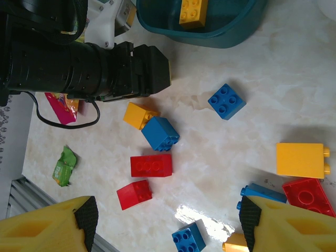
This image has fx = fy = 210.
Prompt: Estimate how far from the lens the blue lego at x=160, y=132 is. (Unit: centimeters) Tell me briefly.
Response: Maybe 28.4 cm.

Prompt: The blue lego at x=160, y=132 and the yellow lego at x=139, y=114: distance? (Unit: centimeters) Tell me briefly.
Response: I'd say 4.7 cm.

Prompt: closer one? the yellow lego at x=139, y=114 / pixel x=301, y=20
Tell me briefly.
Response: Going with pixel x=301, y=20.

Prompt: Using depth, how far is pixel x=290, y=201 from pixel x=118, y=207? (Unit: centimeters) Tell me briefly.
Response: Around 27.1 cm.

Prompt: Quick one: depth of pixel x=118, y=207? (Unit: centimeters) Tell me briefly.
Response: It's roughly 36.3 cm from the lens.

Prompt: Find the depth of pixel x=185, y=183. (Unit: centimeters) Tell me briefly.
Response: Roughly 29.4 cm.

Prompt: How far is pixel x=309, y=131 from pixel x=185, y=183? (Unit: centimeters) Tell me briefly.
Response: Straight line: 16.6 cm.

